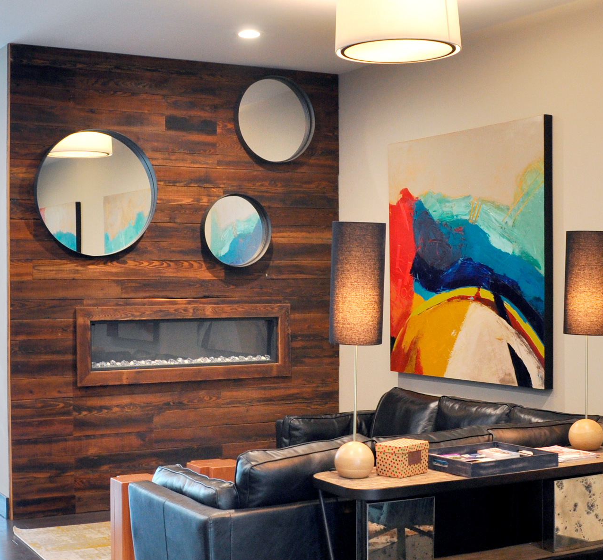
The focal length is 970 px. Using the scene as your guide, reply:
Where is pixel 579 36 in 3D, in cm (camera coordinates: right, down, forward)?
(146, -128, 520)

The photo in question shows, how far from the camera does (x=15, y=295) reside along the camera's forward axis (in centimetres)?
601

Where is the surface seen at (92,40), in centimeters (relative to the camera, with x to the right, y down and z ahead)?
(-128, -147, 601)

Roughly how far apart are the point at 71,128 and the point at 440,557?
12.2 ft

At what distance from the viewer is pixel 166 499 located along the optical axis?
3.78 metres

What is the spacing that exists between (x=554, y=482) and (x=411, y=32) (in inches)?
76.8

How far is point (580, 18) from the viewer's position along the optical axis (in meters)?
5.18

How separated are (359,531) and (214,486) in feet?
1.91

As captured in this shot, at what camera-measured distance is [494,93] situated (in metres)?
5.74

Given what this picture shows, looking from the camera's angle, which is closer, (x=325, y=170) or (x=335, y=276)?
(x=335, y=276)

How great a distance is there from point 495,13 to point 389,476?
117 inches

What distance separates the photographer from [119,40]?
601 cm

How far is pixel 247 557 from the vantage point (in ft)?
11.4

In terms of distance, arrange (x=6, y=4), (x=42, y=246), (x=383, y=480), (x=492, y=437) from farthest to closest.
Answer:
(x=42, y=246) → (x=6, y=4) → (x=492, y=437) → (x=383, y=480)

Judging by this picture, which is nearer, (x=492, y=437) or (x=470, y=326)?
(x=492, y=437)

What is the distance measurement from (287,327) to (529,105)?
7.90ft

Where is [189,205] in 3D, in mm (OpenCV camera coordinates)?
(-763, -506, 6601)

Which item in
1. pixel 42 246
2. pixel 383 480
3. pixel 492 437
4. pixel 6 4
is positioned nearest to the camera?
pixel 383 480

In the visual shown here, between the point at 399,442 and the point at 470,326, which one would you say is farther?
the point at 470,326

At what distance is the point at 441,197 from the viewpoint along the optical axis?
6.03 meters

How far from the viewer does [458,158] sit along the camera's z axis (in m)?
5.91

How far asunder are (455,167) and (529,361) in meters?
1.30

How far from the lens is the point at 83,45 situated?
6129 mm
